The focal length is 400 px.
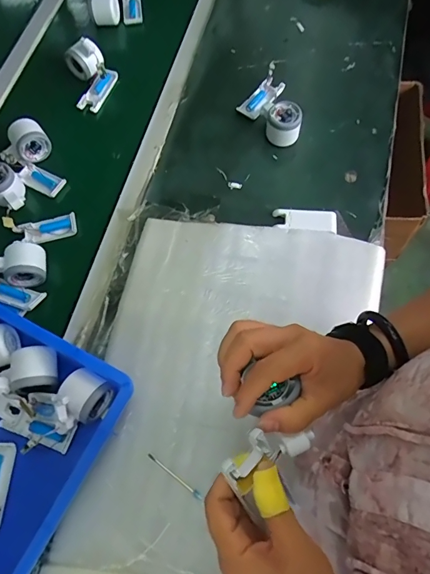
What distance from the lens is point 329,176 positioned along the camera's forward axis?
2.256 ft

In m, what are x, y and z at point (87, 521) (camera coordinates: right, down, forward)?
(-0.161, 0.296, 0.502)

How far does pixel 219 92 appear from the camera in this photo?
76.3 cm

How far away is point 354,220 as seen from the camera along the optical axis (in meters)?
0.65

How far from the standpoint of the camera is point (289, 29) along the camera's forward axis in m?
0.82

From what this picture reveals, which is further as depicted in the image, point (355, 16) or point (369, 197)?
point (355, 16)

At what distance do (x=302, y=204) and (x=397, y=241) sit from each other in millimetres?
400

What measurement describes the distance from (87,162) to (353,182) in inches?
18.52

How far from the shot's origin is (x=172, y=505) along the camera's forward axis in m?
0.51

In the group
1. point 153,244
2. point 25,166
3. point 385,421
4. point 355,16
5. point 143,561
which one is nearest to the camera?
point 385,421

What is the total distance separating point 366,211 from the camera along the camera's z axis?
653 mm

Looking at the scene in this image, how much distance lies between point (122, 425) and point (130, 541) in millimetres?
138

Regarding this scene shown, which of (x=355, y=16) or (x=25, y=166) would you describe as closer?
(x=25, y=166)

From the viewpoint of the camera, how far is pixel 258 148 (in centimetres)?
71.6

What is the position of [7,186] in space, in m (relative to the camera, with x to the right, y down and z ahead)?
(-0.347, -0.168, 0.661)

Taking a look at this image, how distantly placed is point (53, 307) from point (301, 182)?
1.514 ft

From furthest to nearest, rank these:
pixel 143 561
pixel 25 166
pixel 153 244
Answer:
pixel 25 166 → pixel 153 244 → pixel 143 561

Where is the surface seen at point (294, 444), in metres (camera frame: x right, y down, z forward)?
(0.063, 0.124, 0.311)

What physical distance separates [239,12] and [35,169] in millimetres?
519

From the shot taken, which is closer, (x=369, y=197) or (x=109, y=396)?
(x=109, y=396)

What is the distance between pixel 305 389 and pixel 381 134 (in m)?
0.56

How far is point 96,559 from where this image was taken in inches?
18.98

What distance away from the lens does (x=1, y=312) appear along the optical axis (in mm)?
542
